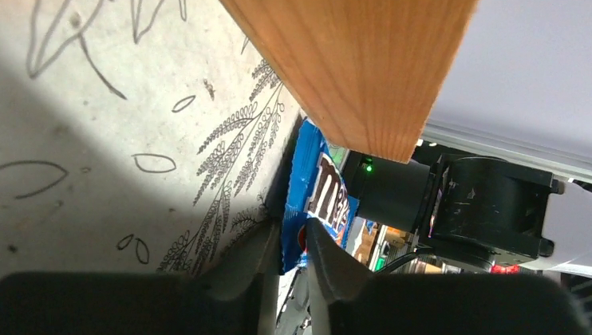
real distance the wooden tray wall at pixel x=358, y=53 to pixel x=422, y=239 - 23 centimetres
the wooden tray wall at pixel x=358, y=53 observed depth - 8 centimetres
pixel x=299, y=180 distance to camera - 14 centimetres
depth at pixel x=486, y=259 - 25 centimetres
line length pixel x=486, y=259 to pixel x=414, y=64 - 23 centimetres
camera range to pixel x=210, y=214 - 10 centimetres
farther from lens, pixel x=414, y=64 or pixel x=516, y=75 - pixel x=516, y=75
